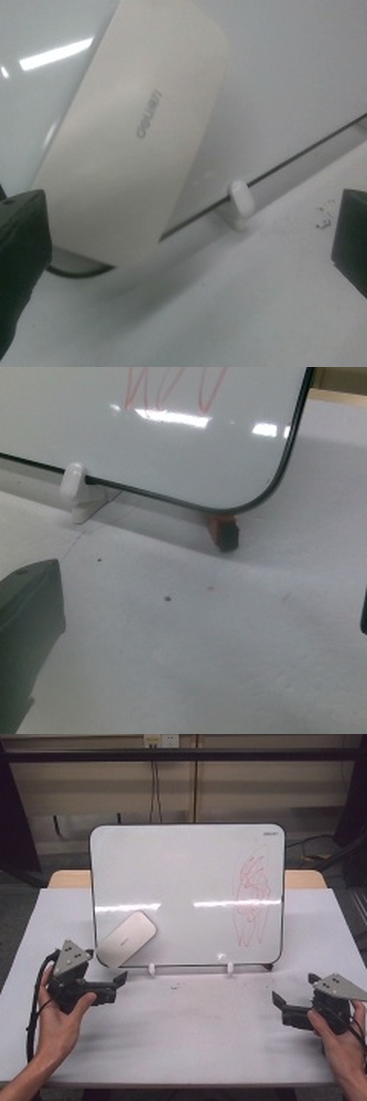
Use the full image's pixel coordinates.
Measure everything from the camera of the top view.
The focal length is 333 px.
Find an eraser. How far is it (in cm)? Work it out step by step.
Position in the image: (135, 138)
Opposite edges: (72, 103), (195, 154)
Span in the image = √((195 - 72)² + (154 - 103)²) = 133 px
Real span ≈ 6.0 cm
Distance from the camera = focal length · real span / span in the image = 333 · 6.0 / 133 = 15.0 cm
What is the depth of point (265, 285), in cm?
19.2
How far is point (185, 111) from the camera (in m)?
0.157
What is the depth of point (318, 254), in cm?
20.5
